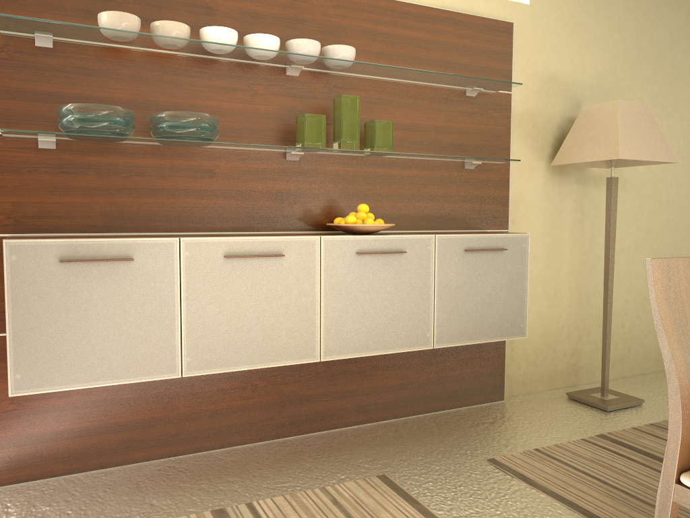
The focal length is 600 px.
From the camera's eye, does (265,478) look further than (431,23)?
No

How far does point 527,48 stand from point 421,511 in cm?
272

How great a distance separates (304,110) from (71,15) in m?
1.08

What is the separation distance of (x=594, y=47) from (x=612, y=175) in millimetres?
916

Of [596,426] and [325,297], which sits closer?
[325,297]

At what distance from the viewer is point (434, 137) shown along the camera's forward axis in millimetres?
3303

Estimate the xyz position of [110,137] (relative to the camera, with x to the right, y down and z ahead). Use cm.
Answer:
(-92, -47, 234)

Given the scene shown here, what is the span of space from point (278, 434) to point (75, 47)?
1994 millimetres

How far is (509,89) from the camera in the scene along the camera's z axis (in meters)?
3.51

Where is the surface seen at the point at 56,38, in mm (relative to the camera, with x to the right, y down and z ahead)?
(-1161, -890, 2409)

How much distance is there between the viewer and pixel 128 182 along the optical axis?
2.61 metres

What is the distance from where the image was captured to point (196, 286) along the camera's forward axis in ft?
7.97

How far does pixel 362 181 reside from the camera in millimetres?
3119

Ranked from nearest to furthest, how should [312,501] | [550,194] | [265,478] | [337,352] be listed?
[312,501], [265,478], [337,352], [550,194]

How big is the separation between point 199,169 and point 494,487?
6.21 ft

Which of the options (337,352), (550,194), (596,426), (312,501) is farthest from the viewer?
(550,194)

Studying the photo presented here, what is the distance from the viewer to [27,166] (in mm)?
2433

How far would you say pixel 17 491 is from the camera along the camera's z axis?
8.00ft

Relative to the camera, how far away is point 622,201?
406cm

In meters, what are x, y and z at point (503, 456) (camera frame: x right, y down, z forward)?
(0.74, 0.93, 2.81)

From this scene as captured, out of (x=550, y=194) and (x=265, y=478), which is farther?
(x=550, y=194)

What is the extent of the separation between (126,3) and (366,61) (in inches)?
46.2

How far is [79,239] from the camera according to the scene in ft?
7.32
